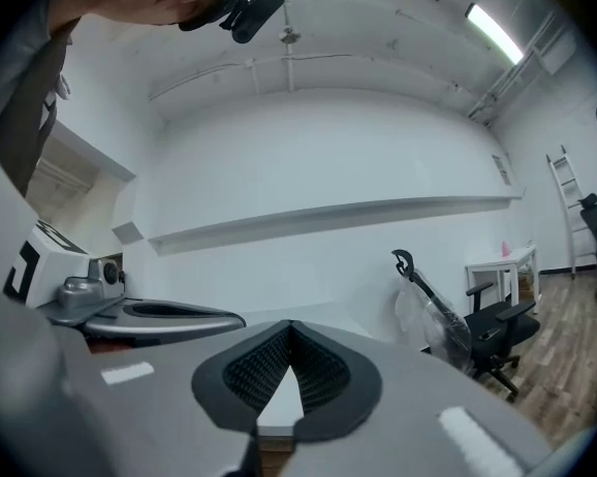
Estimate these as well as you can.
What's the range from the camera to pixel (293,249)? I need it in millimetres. Approx. 1271 mm.
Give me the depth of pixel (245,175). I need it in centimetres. Approx. 125.2 cm.
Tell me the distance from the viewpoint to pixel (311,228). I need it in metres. Approx. 1.300 m.
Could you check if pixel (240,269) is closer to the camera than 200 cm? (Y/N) Y.
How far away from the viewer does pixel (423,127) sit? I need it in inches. Approx. 54.1 in.
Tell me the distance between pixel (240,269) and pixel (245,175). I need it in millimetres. Approx. 810 mm.
